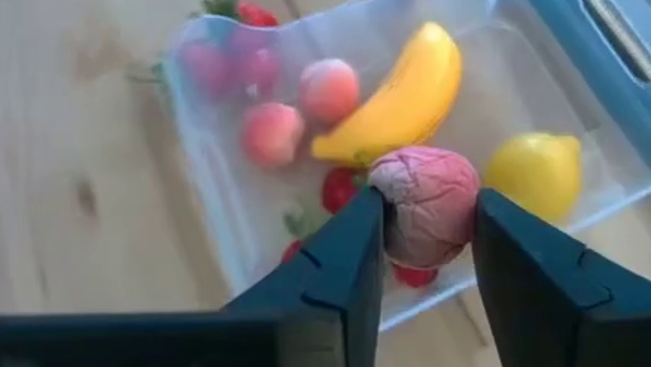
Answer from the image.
Which side of the small pink fruit located at (273, 126) would I tap, right or left as seen in the image, to move it closer to the lemon?
Left.
If the arms must not cross, with one working from the image's left and the other from its right, which object goes to the left arm, the lemon or the small pink fruit located at (273, 126)?
The small pink fruit.
If the yellow banana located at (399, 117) and the tupperware were swept leftward together in the camera's view, which of the tupperware or the yellow banana would be at the back, liable to be bumped from behind?
The tupperware.
Which thirds line would the tupperware have to cross the centre of the frame to reach: left or right?
Left.
